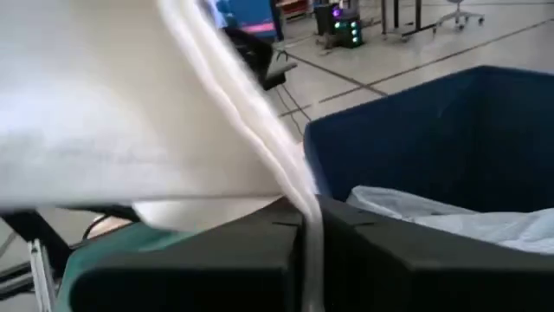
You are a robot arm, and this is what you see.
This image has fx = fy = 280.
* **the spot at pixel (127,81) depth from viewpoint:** 123 mm
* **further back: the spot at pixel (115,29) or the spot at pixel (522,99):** The spot at pixel (522,99)
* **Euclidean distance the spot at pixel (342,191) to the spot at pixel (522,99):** 245 mm
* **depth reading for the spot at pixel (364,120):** 356 mm
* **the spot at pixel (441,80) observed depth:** 357 mm
